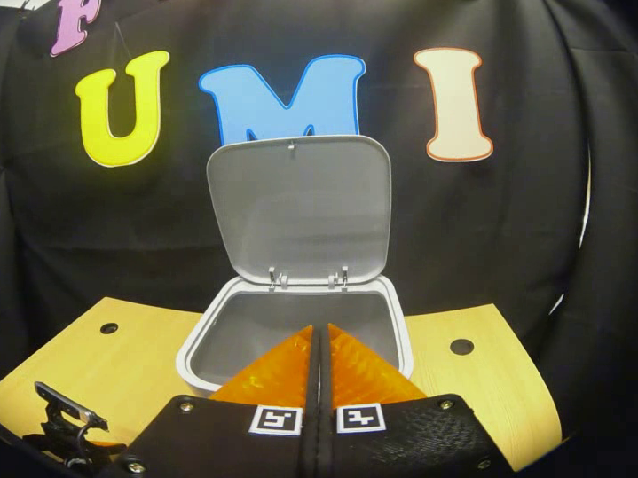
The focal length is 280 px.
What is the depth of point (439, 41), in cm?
46.9
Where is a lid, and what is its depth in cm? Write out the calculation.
Location: (297, 187)
Opposite edges: (215, 213), (390, 208)
Size in the image = sqrt((390 - 215)**2 + (213 - 208)**2) = 175 px
Actual size ~ 19.3 cm
Depth = focal length * actual size / size in the image = 280 * 19.3 / 175 = 30.9 cm
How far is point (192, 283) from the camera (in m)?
0.64
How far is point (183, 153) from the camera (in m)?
0.54
